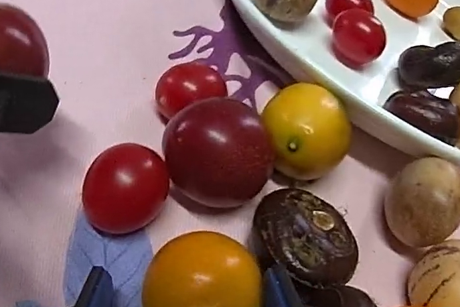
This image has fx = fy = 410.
Prompt: If a person looks straight into the lens, is the yellow tomato at (200, 283) on their right side relative to the dark red tomato at (126, 183)?
Response: no

Prompt: Numbering the items starting from the image's left edge, which gets number 1, the dark red tomato at (126, 183) or the yellow tomato at (200, 283)?
Response: the dark red tomato

